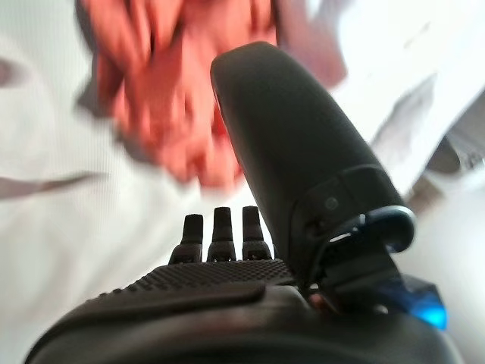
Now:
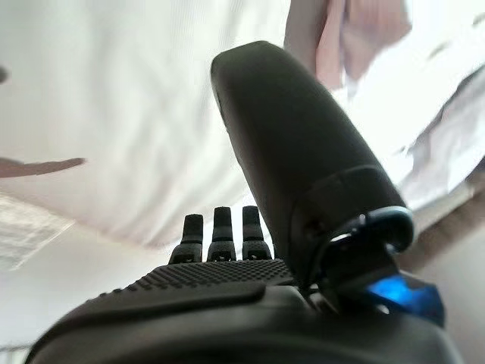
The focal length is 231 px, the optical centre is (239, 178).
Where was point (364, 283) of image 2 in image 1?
on the gripper
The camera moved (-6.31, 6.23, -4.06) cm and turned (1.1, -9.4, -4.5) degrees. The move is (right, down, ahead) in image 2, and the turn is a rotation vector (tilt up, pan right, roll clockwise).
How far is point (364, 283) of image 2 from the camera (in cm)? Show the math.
Same point in image 1: it moves with the camera, so can't triangulate
Depth by eye ≈ 4.8 cm
